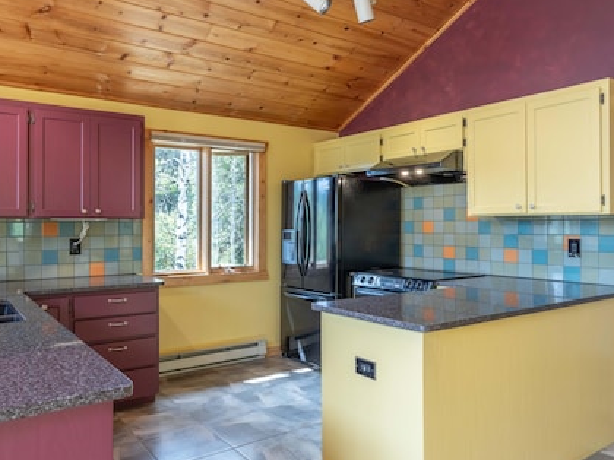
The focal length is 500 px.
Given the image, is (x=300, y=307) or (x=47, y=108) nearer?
(x=47, y=108)

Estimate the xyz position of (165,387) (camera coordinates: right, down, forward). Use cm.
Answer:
(-107, 119, 374)

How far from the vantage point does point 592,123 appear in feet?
9.04

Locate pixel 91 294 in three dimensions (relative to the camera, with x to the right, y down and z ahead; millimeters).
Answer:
(-1391, 413, 3179)

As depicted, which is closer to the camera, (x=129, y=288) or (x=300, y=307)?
(x=129, y=288)

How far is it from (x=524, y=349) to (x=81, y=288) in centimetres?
257

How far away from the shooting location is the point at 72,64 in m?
3.35

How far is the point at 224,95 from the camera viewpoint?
4095mm

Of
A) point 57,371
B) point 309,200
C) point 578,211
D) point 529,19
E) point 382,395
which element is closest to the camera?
point 57,371

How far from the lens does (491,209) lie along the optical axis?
3.29m

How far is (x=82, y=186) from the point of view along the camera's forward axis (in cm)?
334

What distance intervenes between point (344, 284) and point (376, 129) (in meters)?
1.52

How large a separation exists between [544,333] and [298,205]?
2.42 metres

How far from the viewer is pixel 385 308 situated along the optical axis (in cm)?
218

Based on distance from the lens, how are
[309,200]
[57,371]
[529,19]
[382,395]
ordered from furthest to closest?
[309,200], [529,19], [382,395], [57,371]

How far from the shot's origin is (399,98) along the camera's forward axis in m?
4.38

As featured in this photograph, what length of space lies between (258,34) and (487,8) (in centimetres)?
172

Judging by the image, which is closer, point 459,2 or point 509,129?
point 509,129

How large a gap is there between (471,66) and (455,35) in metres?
0.31

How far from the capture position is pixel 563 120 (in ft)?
9.47

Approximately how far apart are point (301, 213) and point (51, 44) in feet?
7.37

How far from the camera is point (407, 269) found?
4220mm

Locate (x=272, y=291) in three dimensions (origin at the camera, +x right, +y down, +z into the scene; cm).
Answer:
(-33, 58, 467)
